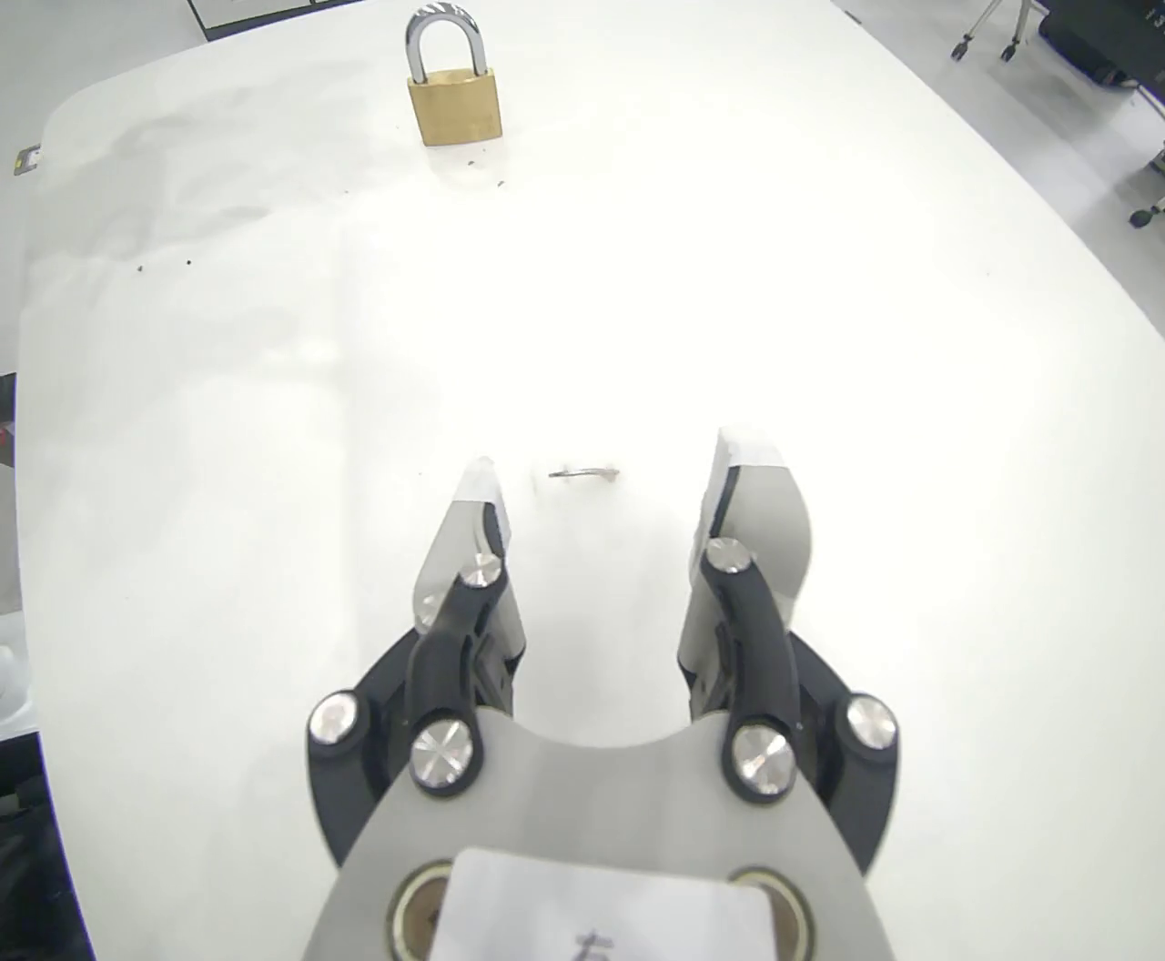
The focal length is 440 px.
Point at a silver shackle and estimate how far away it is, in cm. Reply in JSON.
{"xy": [426, 18], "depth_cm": 18.6}
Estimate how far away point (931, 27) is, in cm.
177.8
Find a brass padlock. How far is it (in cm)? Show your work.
Pixel: (455, 105)
Opposite edges: (410, 77), (487, 67)
Apparent size = sqrt((487 - 410)^2 + (77 - 67)^2) = 78 px
Actual size: about 4.0 cm
Distance = focal length * actual size / apparent size = 440 * 4.0 / 78 = 22.6 cm
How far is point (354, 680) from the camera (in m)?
0.144
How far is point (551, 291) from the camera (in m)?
0.206
